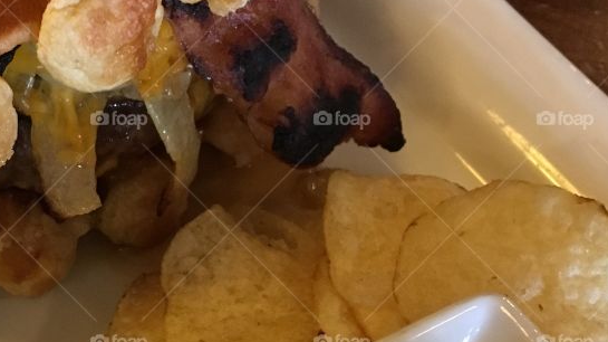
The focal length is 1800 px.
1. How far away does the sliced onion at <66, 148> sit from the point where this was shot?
Around 26.9 cm.
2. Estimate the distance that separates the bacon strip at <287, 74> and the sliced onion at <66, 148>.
Around 3.5 cm.
